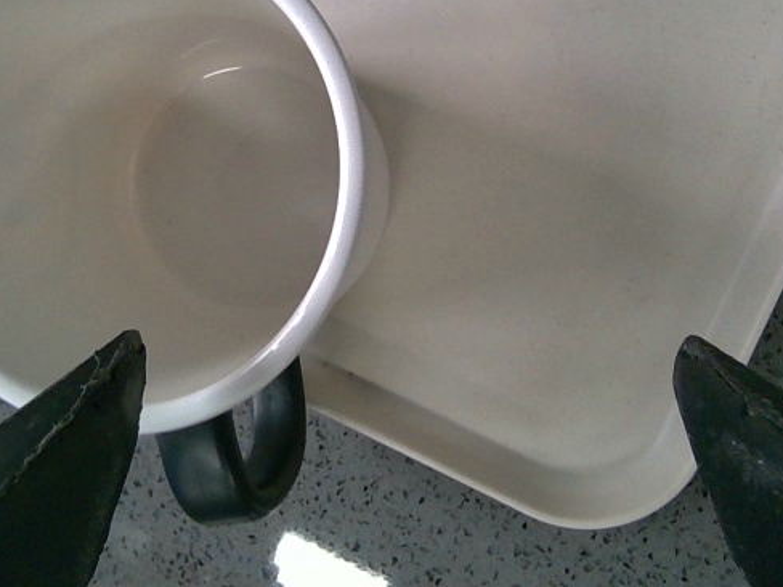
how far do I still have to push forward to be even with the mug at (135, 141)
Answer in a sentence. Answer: The approach depth from the fingertips to the mug is about 105 millimetres.
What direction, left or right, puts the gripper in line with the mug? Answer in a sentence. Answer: For alignment with the mug, the direction of travel is left.
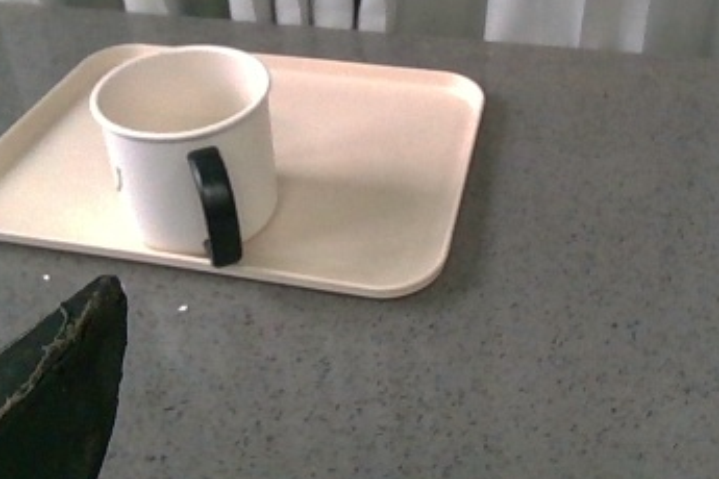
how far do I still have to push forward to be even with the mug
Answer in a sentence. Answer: The approach depth from the fingertips to the mug is about 353 millimetres.
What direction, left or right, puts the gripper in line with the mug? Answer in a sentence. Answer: For alignment with the mug, the direction of travel is left.
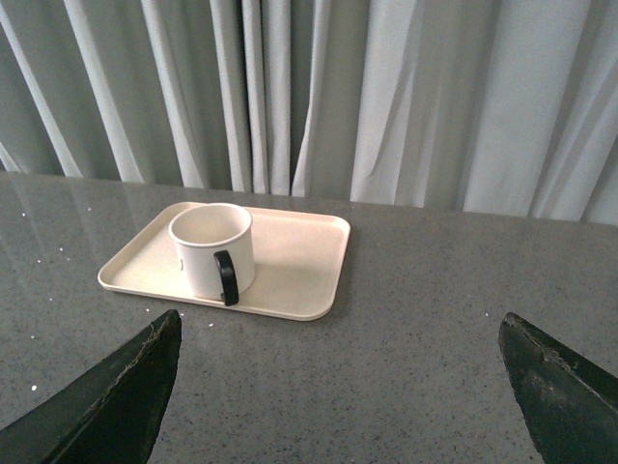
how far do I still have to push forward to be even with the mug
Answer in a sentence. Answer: The approach depth from the fingertips to the mug is about 352 millimetres.
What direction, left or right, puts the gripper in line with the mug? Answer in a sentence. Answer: For alignment with the mug, the direction of travel is left.
